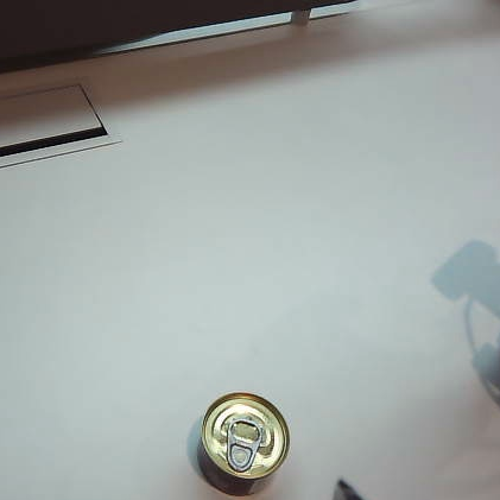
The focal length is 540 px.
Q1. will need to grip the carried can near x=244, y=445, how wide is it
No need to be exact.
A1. About 2 inches.

